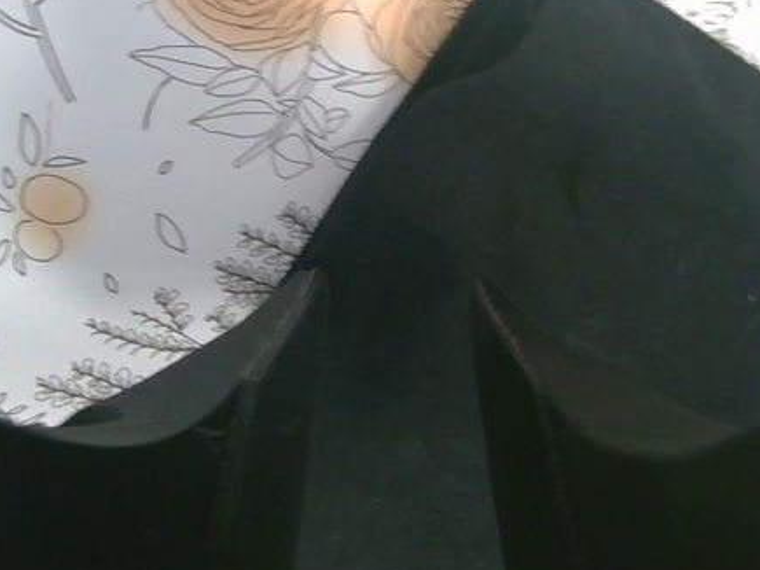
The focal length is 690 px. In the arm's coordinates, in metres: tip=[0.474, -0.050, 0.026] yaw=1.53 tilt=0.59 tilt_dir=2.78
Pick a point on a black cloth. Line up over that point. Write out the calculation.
Black cloth: pixel (584, 154)
Spot straight below the gripper: (383, 273)
Error right in the image ≈ 0.045 m
Error up in the image ≈ 0.027 m
Image right, in the arm's axes = (cos(yaw), sin(yaw)) = (cos(1.53), sin(1.53)) = (0.041, 0.999)
Image up, in the arm's axes = (-sin(yaw), cos(yaw)) = (-0.999, 0.041)
Move = error right × image right + error up × image up = 0.045 × (0.041, 0.999) + 0.027 × (-0.999, 0.041) = (-0.025, 0.046) m
New position = tip + move = (0.474, -0.050) + (-0.025, 0.046) = (0.449, -0.004) m
Distance to move = √((-0.025)² + 0.046²) = 0.052 m
Lined up before moving (within 0.02 m)? 0.052 ≥ 0.02, so no
